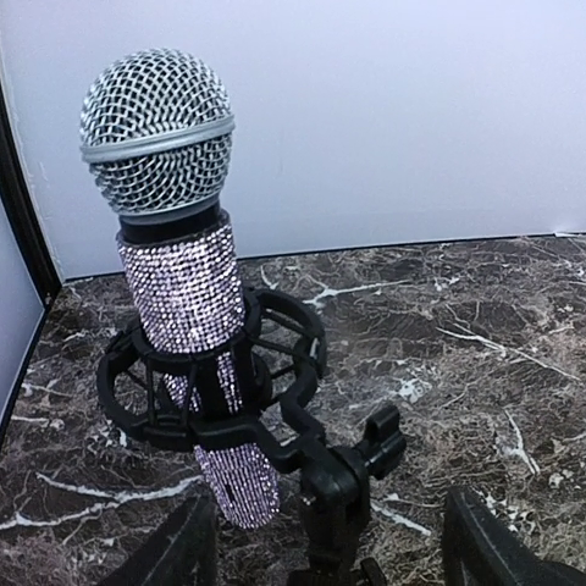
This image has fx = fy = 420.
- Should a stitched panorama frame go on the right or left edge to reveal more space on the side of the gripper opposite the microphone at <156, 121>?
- Right.
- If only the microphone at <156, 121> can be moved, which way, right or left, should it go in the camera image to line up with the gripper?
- Right.
